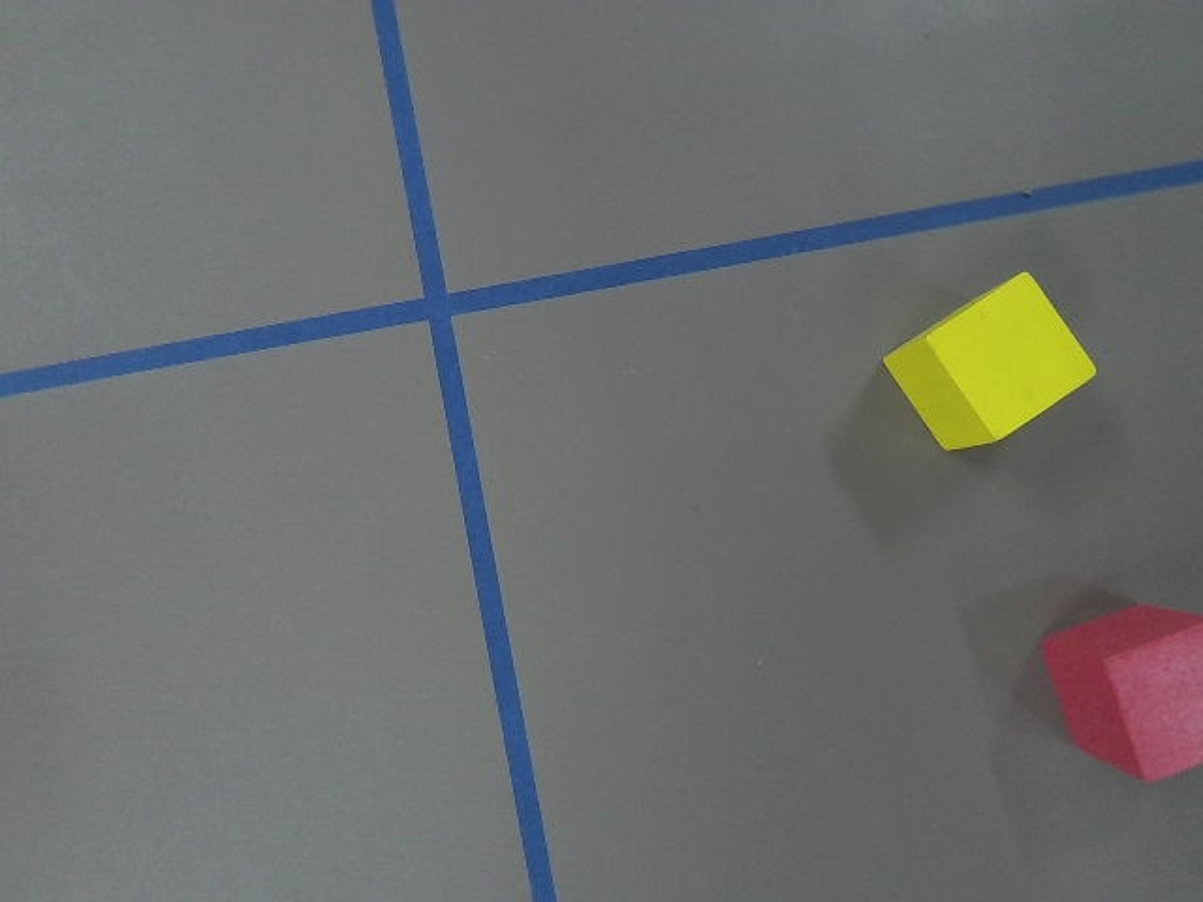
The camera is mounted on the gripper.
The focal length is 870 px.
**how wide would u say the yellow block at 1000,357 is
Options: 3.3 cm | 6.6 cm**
6.6 cm

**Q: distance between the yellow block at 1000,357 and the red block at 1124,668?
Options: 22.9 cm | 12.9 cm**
12.9 cm

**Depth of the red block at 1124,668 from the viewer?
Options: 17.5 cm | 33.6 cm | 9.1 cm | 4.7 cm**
33.6 cm

